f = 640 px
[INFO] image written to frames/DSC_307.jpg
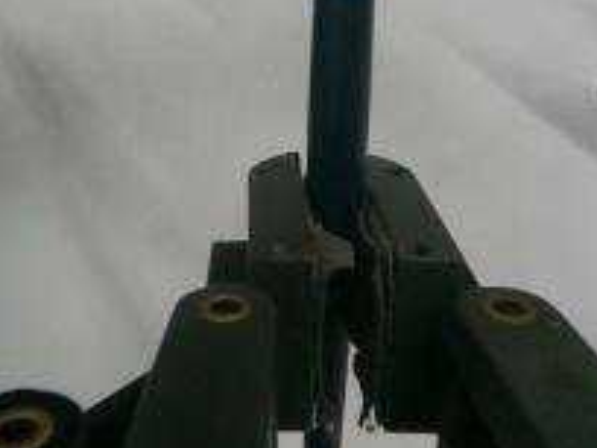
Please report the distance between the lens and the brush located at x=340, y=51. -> around 8.1 centimeters
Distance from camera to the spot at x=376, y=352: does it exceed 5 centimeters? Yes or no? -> yes
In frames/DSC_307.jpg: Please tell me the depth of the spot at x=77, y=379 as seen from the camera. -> around 21.1 centimeters
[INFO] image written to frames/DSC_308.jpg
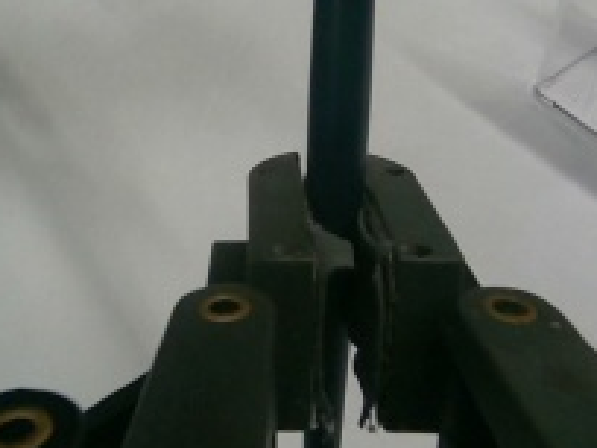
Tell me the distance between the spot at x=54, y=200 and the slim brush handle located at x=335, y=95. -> around 20.8 centimeters
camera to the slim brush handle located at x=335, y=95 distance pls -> around 8.4 centimeters
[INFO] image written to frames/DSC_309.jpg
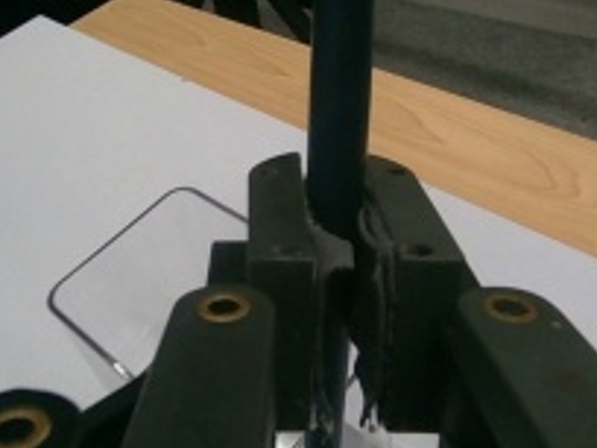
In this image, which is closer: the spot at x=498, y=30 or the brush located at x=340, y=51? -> the brush located at x=340, y=51
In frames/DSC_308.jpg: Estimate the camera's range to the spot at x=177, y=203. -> around 25.6 centimeters
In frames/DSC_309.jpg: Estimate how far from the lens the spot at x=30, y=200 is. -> around 38.1 centimeters
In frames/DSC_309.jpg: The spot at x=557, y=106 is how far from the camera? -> around 141.1 centimeters
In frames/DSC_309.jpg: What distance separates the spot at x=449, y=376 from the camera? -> around 7.6 centimeters
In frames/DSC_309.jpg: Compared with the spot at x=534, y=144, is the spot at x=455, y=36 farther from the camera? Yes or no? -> yes
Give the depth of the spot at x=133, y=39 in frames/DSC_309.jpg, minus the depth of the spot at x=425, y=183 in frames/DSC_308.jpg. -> 28.3 centimeters
